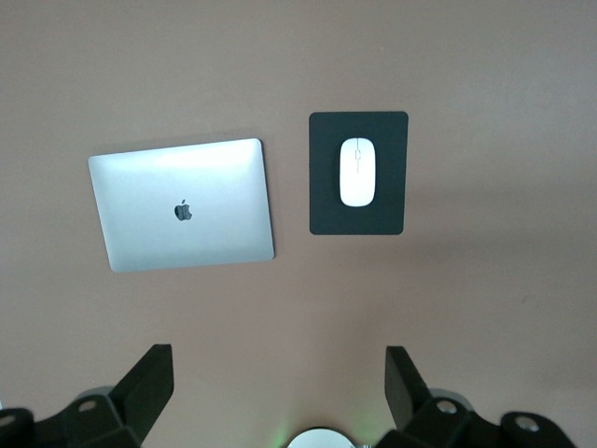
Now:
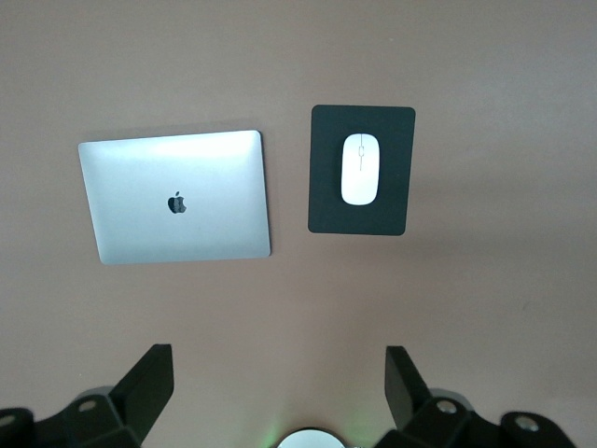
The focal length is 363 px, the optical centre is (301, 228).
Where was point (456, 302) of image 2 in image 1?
[456, 298]
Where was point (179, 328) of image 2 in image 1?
[188, 332]
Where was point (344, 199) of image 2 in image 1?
[343, 201]
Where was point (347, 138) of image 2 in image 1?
[344, 143]
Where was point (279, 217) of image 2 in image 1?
[281, 221]
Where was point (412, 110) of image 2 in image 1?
[405, 114]
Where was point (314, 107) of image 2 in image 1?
[312, 115]
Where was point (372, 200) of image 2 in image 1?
[370, 201]
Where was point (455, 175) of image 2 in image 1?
[449, 174]
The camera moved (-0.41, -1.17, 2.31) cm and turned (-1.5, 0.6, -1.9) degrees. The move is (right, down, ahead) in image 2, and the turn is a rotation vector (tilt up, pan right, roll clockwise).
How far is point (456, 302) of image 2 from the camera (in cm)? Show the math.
In image 1: (456, 298)
Lens distortion: small
Without the rotation = (456, 298) rotated by (1.5, -0.6, 1.9) degrees = (449, 293)
Shift in y = 293 − 302 = -9 px, too small to triangulate
Estimated depth ≈ 64.1 cm
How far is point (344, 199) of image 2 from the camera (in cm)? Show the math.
In image 1: (343, 201)
Lens distortion: small
Without the rotation = (343, 201) rotated by (1.5, -0.6, 1.9) degrees = (340, 193)
Shift in y = 193 − 199 = -6 px, too small to triangulate
Estimated depth ≈ 58.8 cm
